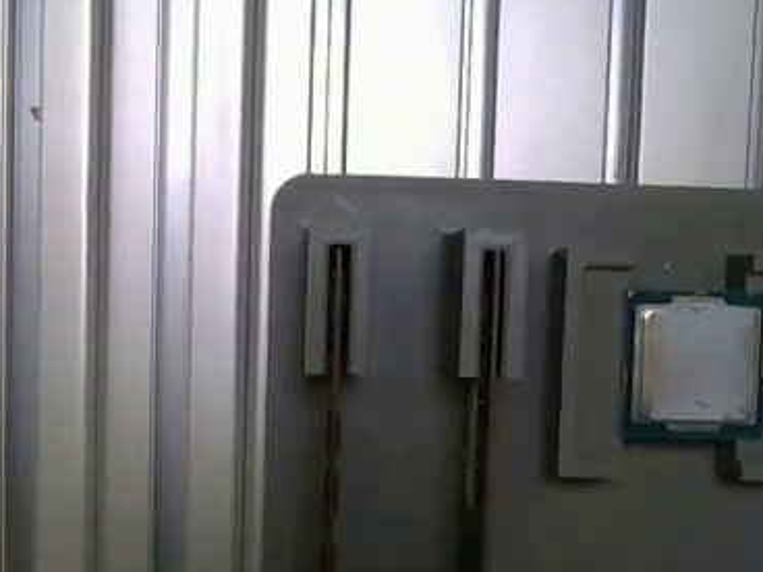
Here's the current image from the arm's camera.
For my lab report, what is the width of the square silver processor chip in centimetres? A rough figure will do. Write numbers in words.
Answer:
Three centimetres.
